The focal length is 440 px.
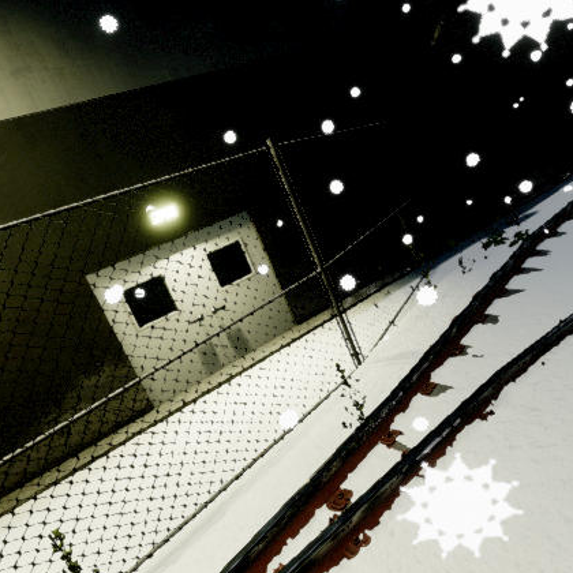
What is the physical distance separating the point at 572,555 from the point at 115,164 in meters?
7.46

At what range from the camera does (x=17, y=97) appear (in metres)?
6.72

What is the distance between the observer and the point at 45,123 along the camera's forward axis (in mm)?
6878

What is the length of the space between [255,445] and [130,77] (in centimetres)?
620

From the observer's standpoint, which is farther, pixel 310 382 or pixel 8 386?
pixel 8 386

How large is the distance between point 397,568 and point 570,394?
1.92m

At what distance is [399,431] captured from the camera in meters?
3.78

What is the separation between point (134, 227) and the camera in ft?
24.3

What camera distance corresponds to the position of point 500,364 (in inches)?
163

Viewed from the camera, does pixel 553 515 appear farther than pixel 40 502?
No

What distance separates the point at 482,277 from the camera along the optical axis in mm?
6485

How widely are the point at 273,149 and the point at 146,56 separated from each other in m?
3.95

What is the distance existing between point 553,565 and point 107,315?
6750mm

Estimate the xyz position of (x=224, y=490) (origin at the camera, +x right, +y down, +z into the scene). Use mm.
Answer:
(-597, 2011, 4369)

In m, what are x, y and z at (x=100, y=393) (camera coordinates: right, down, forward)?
(-2.95, 1.71, 7.20)

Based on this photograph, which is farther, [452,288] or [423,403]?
[452,288]

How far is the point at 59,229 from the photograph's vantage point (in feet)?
22.8

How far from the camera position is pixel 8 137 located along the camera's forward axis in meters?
6.68

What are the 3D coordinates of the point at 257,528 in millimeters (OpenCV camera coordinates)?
(-219, 1903, 3468)

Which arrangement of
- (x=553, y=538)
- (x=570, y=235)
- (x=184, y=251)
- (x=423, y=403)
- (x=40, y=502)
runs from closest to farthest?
(x=553, y=538)
(x=423, y=403)
(x=40, y=502)
(x=570, y=235)
(x=184, y=251)

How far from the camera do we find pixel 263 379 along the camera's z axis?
6.98 metres

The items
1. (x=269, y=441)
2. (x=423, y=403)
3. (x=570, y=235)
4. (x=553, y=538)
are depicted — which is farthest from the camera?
(x=570, y=235)

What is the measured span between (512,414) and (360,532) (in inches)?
60.6
